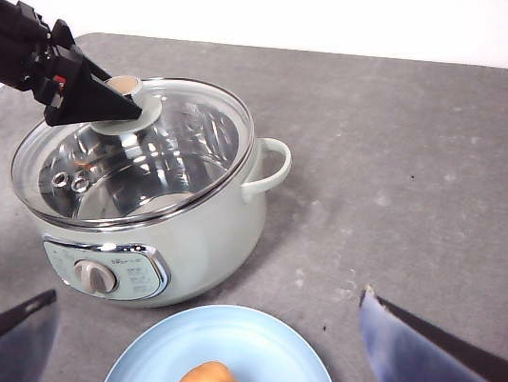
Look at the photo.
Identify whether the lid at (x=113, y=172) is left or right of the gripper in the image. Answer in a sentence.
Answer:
Relative to my fingers, the lid at (x=113, y=172) is on my left.
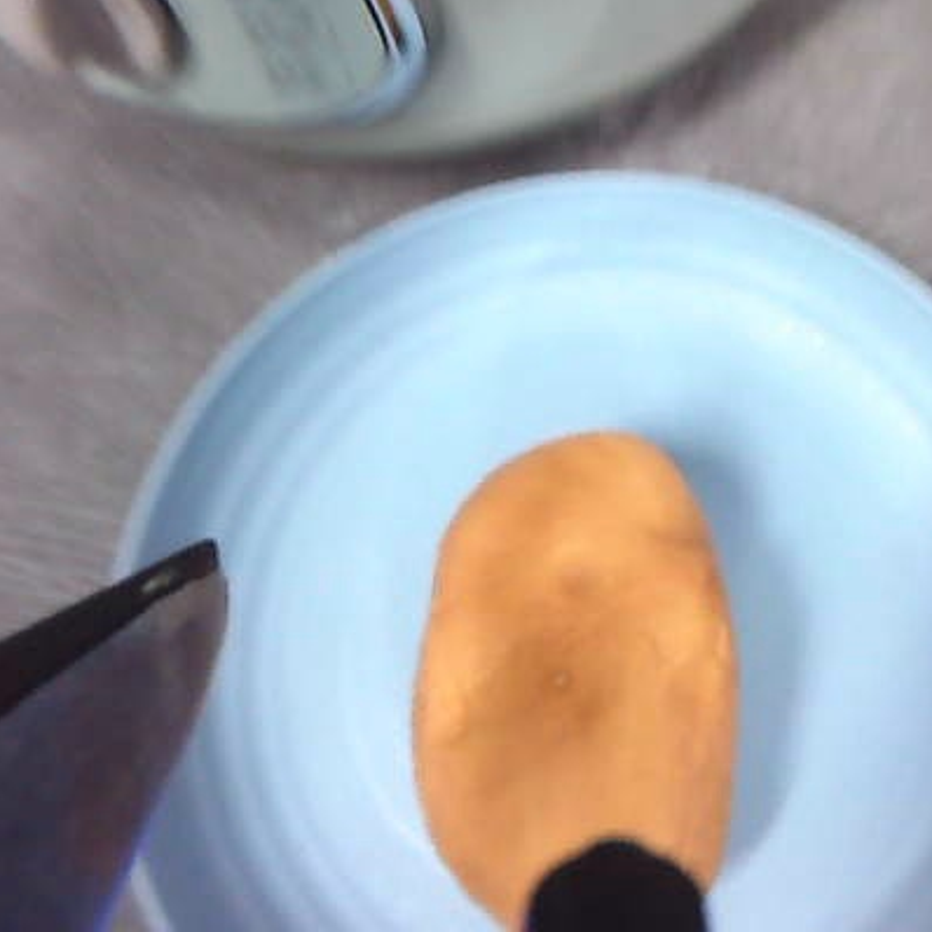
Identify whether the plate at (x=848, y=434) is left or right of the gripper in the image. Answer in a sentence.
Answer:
Relative to my fingers, the plate at (x=848, y=434) is on my right.
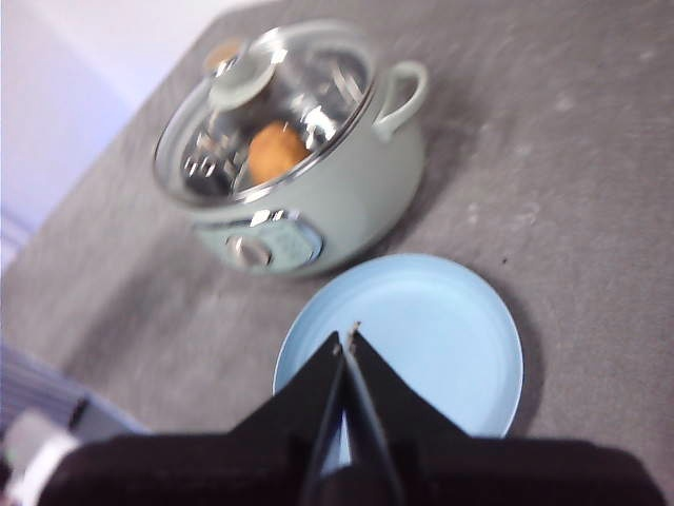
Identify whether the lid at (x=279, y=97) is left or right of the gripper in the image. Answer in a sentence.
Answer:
Relative to my fingers, the lid at (x=279, y=97) is on my left.
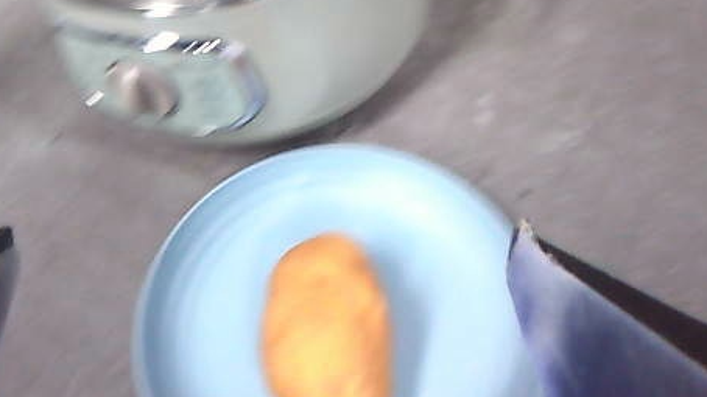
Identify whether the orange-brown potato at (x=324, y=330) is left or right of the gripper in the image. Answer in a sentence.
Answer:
Relative to my fingers, the orange-brown potato at (x=324, y=330) is on my right.
